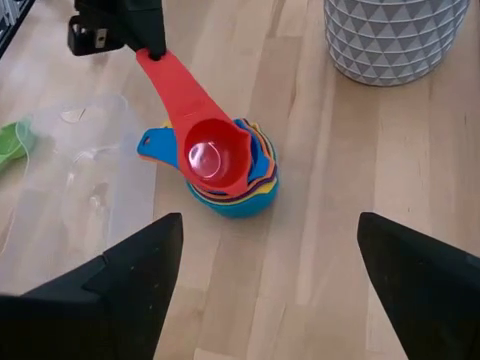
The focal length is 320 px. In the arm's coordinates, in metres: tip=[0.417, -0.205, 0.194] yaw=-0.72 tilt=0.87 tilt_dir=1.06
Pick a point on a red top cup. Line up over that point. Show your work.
Red top cup: at (214, 143)
Where the gripper would land: (303, 303)
Error right in the picture ≈ -0.064 m
Error up in the picture ≈ 0.127 m
Picture right, in the arm's axes = (cos(yaw), sin(yaw)) = (cos(-0.72), sin(-0.72)) = (0.752, -0.659)
Picture up, in the arm's axes = (-sin(yaw), cos(yaw)) = (0.659, 0.752)
Move = error right × picture right + error up × picture up = -0.064 × (0.752, -0.659) + 0.127 × (0.659, 0.752) = (0.036, 0.138) m
Goal = tip + move = (0.417, -0.205) + (0.036, 0.138) = (0.453, -0.067) m
Length of the move = √(0.036² + 0.138²) = 0.143 m
Lined up before the move (within 0.02 m)? 0.143 ≥ 0.02, so no
